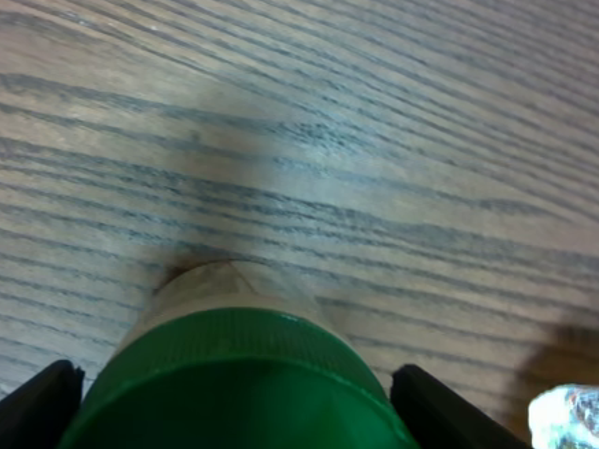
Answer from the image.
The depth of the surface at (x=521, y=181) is 6.4 in.
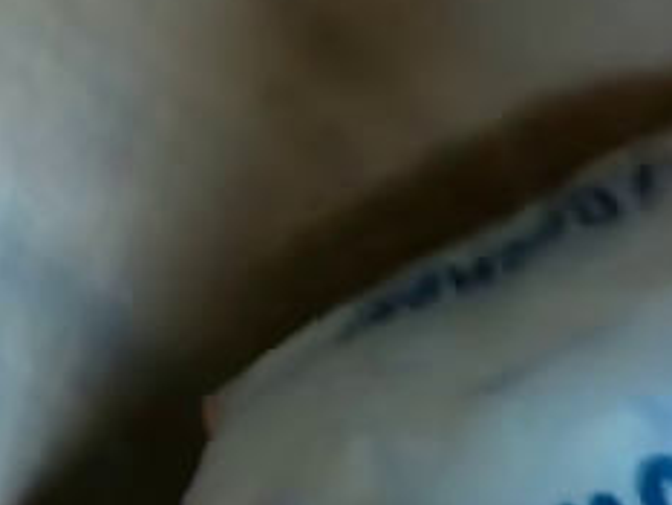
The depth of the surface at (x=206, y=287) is 3.2 in.
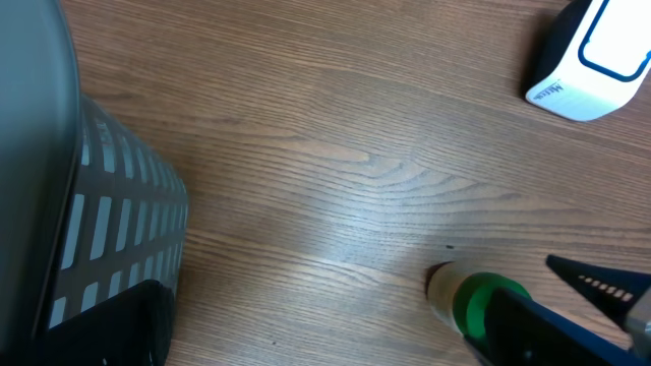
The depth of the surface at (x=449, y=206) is 14.7 in.
